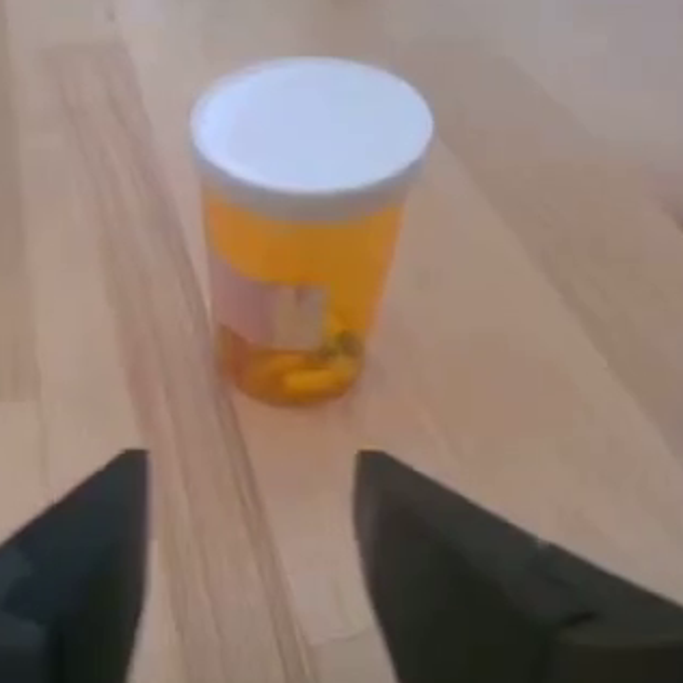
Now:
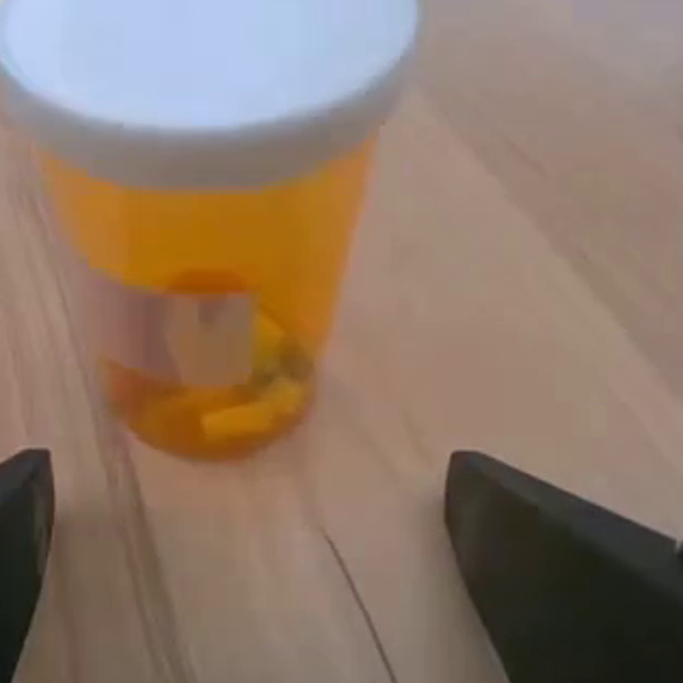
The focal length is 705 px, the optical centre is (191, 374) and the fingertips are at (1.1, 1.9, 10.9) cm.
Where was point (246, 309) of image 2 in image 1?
[323, 301]
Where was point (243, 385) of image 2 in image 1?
[314, 356]
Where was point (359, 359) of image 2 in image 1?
[395, 349]
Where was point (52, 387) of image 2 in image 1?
[180, 355]
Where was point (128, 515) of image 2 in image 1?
[233, 444]
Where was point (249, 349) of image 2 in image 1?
[321, 330]
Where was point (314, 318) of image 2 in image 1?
[364, 318]
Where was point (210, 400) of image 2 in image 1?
[291, 366]
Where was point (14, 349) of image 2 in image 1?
[152, 328]
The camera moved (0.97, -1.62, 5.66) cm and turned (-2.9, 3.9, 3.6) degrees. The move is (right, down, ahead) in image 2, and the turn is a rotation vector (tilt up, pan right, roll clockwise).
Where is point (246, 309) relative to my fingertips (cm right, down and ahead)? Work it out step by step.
Same point in image 1: (323, 301)
Lens distortion: small
Without the rotation = (323, 301) rotated by (2.9, -3.9, -3.6) degrees = (269, 259)
Parallax in y = 259 - 309 = -50 px
Pixels from centre = 259 - 374 = -115 px
Depth = (focal length · move down - pixels from centre · move ahead) / parallax = (705 · (-1.62) - (-115) · 5.66) / (-50) = (-1142.1 - (-650.9)) / (-50) = -491.2 / (-50) = 9.8 cm
Right of the camera = (x - centre x) · depth / focal length = (246 - 191) · 9.8 / 705 = 0.8 cm
Down from the camera = (y - centre y) · depth / focal length = (309 - 374) · 9.8 / 705 = -0.9 cm
Offset = (right, down, depth) - fingertips = (0.8, -0.9, 9.8) - (1.1, 1.9, 10.9) = (-0.3, -2.8, -1.1) cm
Between the fingers? no
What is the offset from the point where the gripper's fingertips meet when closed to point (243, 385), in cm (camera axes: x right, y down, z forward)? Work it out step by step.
Same point in image 1: (314, 356)
Lens distortion: small
Without the rotation = (314, 356) rotated by (2.9, -3.9, -3.6) degrees = (263, 314)
Parallax in y = 314 - 385 = -71 px
Pixels from centre = 314 - 374 = -60 px
Depth = (focal length · move down - pixels from centre · move ahead) / parallax = (705 · (-1.62) - (-60) · 5.66) / (-71) = (-1142.1 - (-339.6)) / (-71) = -802.5 / (-71) = 11.3 cm
Right of the camera = (x - centre x) · depth / focal length = (243 - 191) · 11.3 / 705 = 0.8 cm
Down from the camera = (y - centre y) · depth / focal length = (385 - 374) · 11.3 / 705 = 0.2 cm
Offset = (right, down, depth) - fingertips = (0.8, 0.2, 11.3) - (1.1, 1.9, 10.9) = (-0.3, -1.7, 0.4) cm
Between the fingers? maybe
